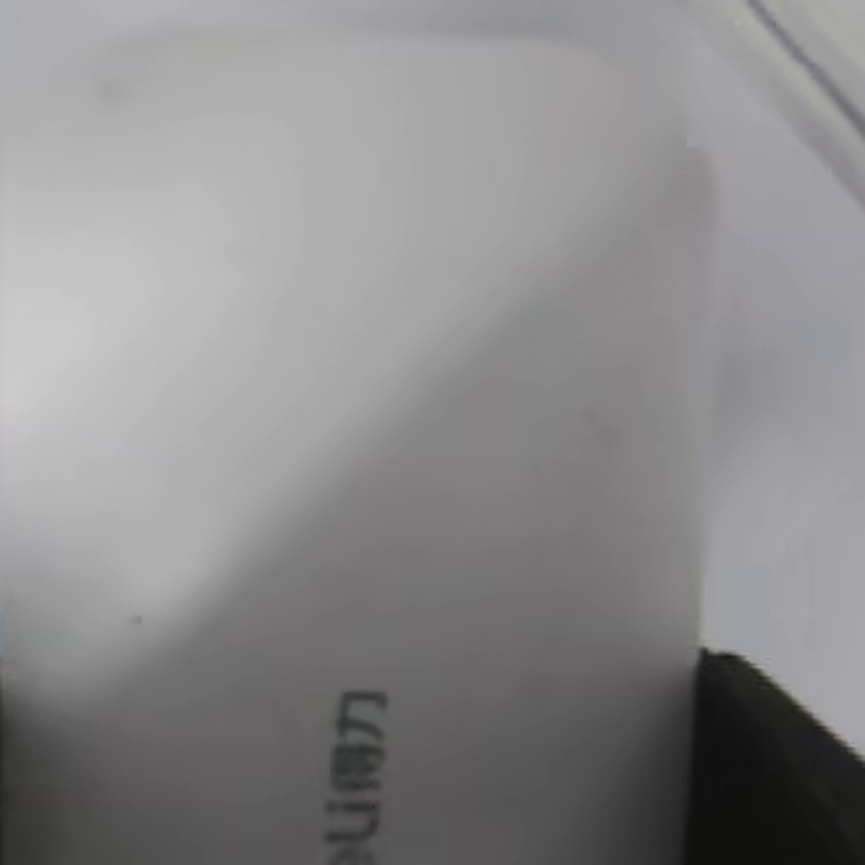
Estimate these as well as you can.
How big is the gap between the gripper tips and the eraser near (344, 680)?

about 20 millimetres

